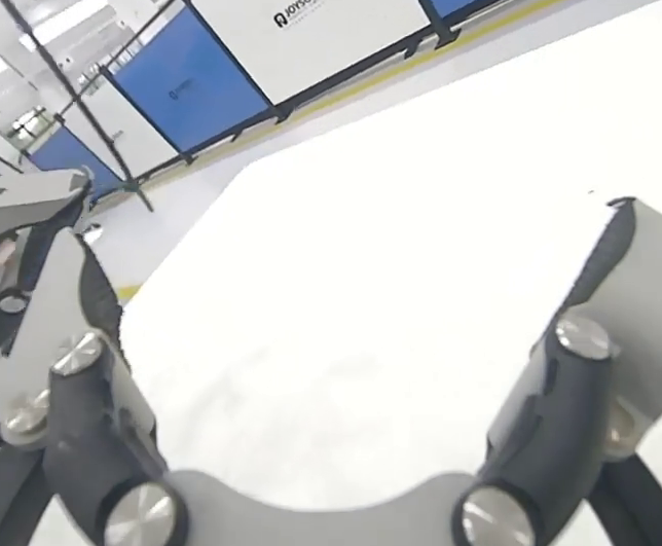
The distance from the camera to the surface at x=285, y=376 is 33.2 cm.
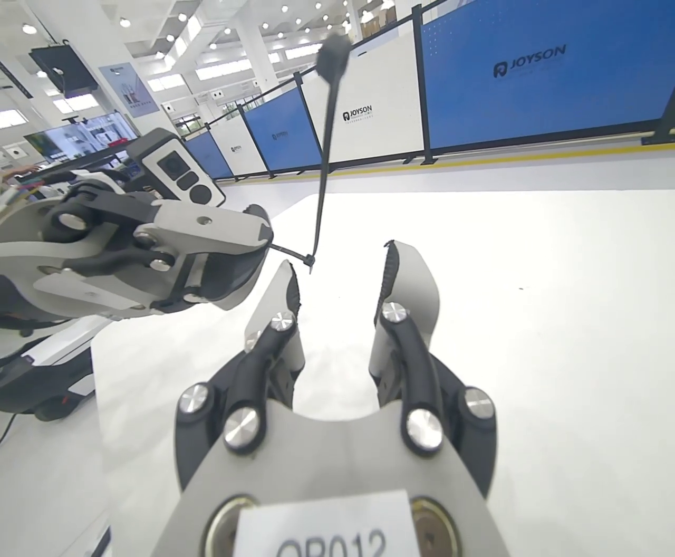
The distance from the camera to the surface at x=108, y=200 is 10.2 cm.
